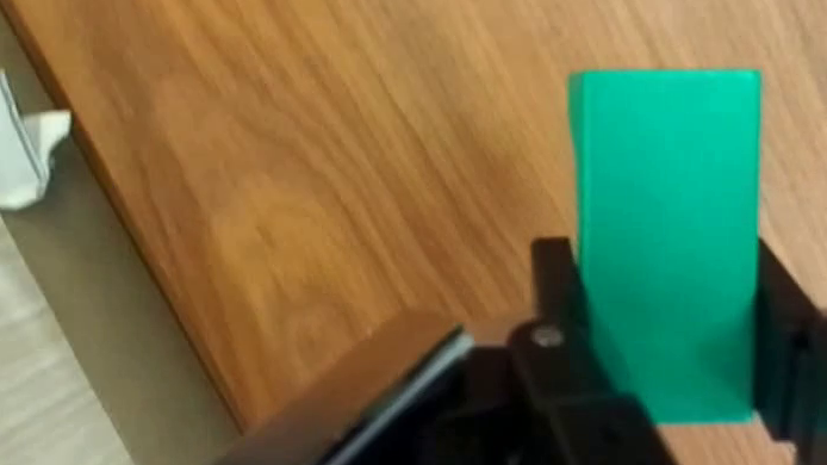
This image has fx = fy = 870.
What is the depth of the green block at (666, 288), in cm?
14.9
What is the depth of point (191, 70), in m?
0.263
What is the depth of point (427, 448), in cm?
11.7
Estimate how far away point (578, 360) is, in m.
0.118
